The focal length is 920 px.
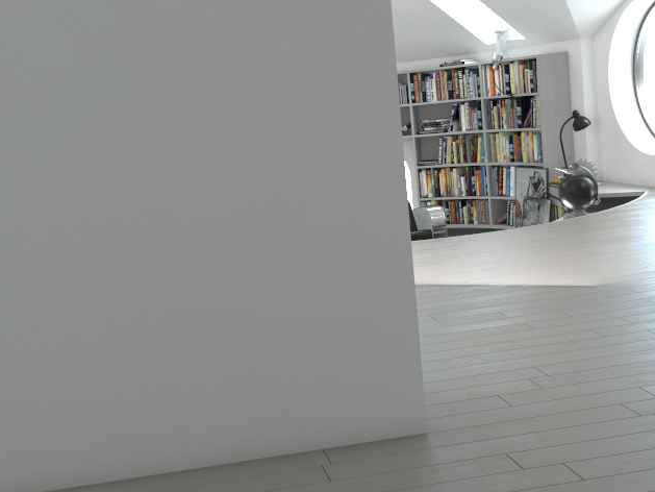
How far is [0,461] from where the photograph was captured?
9.48ft

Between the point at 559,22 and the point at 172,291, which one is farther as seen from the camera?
the point at 559,22

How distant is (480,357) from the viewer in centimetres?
401

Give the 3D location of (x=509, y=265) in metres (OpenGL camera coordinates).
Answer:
(1.13, -0.12, -5.90)

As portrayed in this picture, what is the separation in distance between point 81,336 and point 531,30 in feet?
26.9

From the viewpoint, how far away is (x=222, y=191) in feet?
9.60

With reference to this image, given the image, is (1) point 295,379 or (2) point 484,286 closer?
(1) point 295,379

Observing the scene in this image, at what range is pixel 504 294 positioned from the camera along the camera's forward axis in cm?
512

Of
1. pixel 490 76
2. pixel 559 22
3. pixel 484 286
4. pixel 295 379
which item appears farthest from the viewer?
pixel 490 76

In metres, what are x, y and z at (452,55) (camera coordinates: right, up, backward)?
(1.49, 2.29, -11.22)

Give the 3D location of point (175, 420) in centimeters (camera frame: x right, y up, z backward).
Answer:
(-50, -57, -299)

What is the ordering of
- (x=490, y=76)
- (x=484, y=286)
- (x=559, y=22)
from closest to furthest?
(x=484, y=286) → (x=559, y=22) → (x=490, y=76)

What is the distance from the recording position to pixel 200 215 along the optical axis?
9.58 feet

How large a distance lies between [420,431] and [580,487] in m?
0.64

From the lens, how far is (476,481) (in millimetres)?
2781

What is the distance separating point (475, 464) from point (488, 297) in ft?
7.39

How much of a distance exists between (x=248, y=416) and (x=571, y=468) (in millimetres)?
1008

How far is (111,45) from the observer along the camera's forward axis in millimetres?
2790

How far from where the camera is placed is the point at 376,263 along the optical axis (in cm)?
307

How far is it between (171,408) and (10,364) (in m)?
0.53

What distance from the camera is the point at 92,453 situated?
295 cm

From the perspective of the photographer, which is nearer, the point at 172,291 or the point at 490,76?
the point at 172,291

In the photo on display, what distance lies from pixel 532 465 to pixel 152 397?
3.93 ft
